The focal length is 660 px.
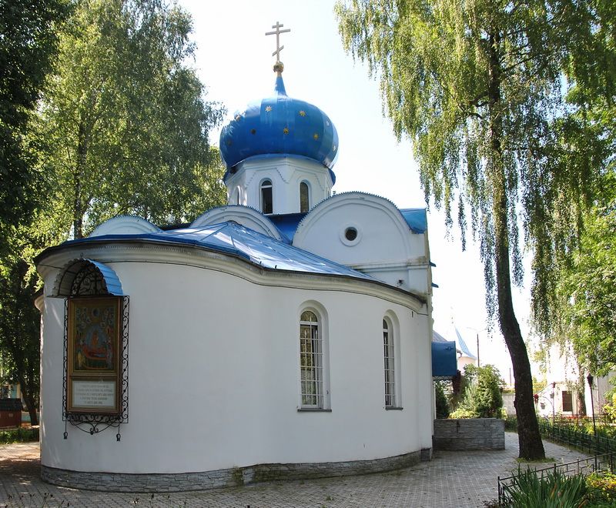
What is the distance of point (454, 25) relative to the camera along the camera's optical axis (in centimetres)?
1448

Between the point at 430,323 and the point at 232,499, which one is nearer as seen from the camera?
the point at 232,499

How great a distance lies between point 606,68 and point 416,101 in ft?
13.5

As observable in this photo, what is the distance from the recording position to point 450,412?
28172 millimetres

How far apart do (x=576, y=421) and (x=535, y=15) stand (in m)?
18.7

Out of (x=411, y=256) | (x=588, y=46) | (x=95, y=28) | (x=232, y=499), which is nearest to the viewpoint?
(x=232, y=499)

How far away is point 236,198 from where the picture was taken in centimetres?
2212

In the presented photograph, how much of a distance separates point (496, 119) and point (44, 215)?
13210mm

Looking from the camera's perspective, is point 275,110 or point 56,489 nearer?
point 56,489

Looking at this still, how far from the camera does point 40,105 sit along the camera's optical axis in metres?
20.4

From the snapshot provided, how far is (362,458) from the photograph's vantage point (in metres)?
13.0

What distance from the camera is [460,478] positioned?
41.2 feet

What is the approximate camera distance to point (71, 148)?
2162 cm

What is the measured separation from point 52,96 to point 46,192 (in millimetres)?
6129

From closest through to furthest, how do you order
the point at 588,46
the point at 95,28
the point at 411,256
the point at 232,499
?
the point at 232,499 < the point at 588,46 < the point at 411,256 < the point at 95,28

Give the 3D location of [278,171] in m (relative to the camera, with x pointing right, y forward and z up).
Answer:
(-0.95, 21.14, 2.66)

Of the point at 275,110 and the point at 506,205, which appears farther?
the point at 275,110

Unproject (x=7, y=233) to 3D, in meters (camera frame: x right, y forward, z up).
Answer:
(-6.57, 14.35, 0.45)

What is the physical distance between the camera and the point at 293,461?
39.8 ft

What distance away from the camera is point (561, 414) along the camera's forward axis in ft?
133

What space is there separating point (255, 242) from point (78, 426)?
17.6ft

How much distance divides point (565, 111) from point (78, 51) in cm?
1467

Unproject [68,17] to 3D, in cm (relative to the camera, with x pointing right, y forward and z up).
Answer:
(-554, 1518, 547)
